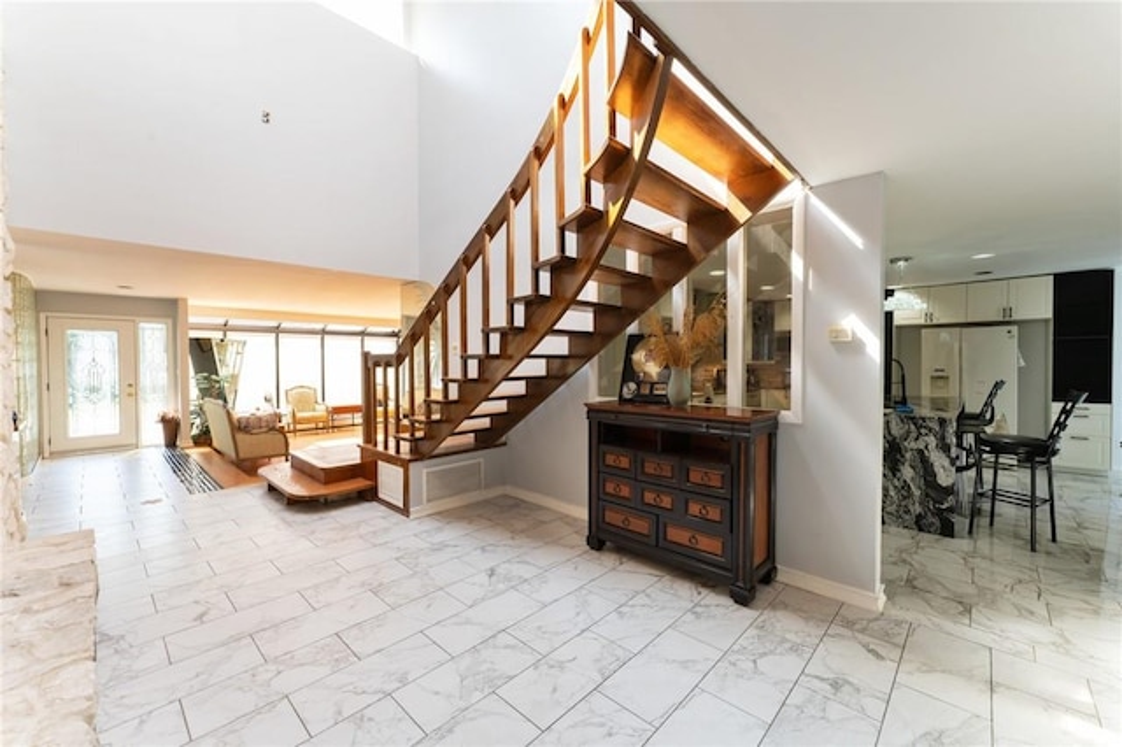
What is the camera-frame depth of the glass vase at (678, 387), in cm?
304.5
